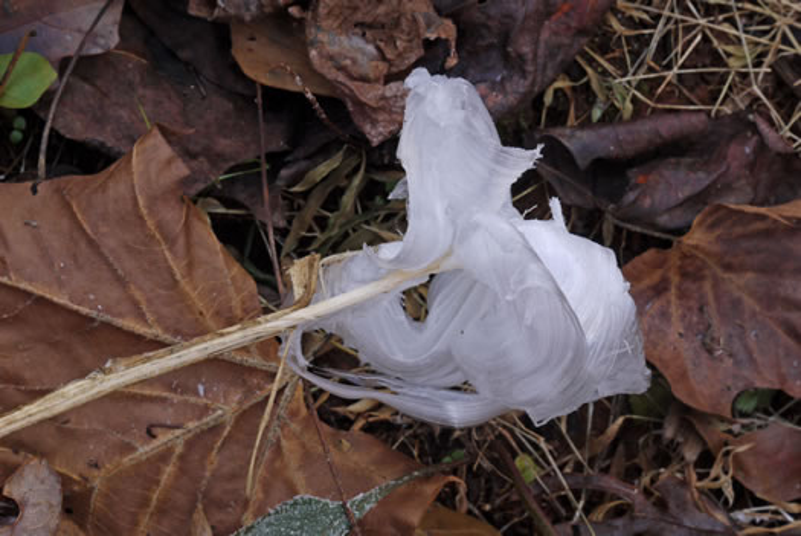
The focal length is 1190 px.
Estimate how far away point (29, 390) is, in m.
0.312
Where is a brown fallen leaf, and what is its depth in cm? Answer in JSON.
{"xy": [670, 167], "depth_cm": 36.7}
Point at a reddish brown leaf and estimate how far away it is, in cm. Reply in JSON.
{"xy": [165, 101], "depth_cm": 34.4}
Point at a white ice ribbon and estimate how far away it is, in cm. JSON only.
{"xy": [482, 289], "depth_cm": 29.8}
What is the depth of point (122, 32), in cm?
34.1
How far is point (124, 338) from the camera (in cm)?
31.7
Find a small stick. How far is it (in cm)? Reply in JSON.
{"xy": [267, 199], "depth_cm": 34.2}
